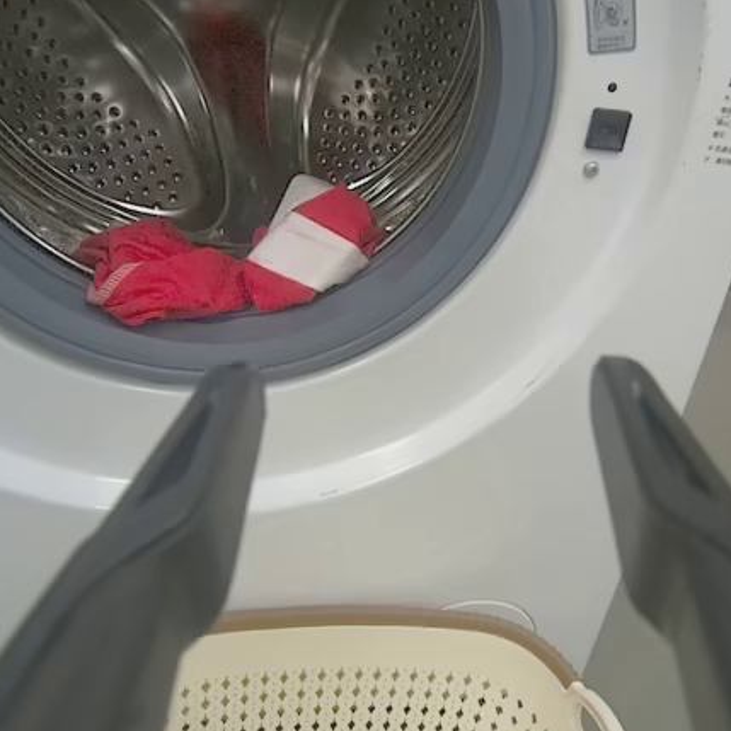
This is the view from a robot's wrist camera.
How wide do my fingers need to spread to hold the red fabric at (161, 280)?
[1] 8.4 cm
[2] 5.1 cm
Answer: [1] 8.4 cm
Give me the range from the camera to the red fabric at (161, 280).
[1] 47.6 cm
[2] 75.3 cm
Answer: [1] 47.6 cm
